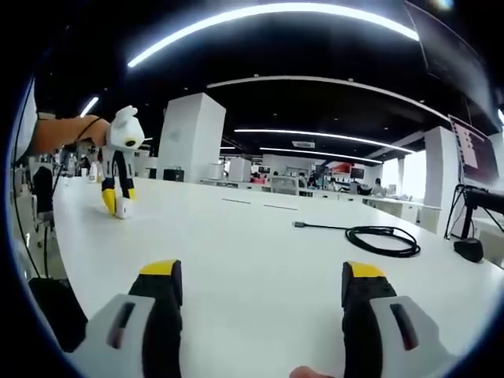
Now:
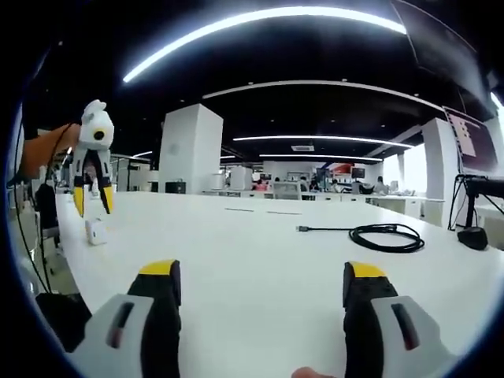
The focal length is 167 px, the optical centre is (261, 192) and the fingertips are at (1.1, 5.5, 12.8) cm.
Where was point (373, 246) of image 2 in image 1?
[369, 248]
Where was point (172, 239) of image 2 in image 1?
[170, 229]
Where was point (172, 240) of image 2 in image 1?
[170, 230]
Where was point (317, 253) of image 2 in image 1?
[312, 251]
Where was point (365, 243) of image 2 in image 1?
[362, 244]
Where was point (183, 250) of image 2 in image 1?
[181, 240]
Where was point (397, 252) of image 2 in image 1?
[393, 256]
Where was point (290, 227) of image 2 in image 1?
[287, 223]
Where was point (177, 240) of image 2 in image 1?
[175, 230]
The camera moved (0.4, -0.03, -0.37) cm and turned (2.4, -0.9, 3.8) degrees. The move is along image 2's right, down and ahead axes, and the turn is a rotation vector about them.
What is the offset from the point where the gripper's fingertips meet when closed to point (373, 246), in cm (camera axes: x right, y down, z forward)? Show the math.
Match in image 1: (369, 248)
Lens distortion: too large to triangulate
Depth ≈ 21.4 cm
Right of the camera ≈ 18.1 cm
Down from the camera ≈ 8.7 cm
From the fingertips = (right, down, depth) - fingertips = (18.1, 8.7, 21.4) - (1.1, 5.5, 12.8) = (17.0, 3.2, 8.6) cm
Is that point where the fingertips would close? no
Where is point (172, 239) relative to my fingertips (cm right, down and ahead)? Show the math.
Match in image 1: (170, 229)
Lens distortion: too large to triangulate
Depth ≈ 25.4 cm
Right of the camera ≈ -15.7 cm
Down from the camera ≈ 8.3 cm
From the fingertips = (right, down, depth) - fingertips = (-15.7, 8.3, 25.4) - (1.1, 5.5, 12.8) = (-16.8, 2.8, 12.6) cm
Is that point where the fingertips would close? no
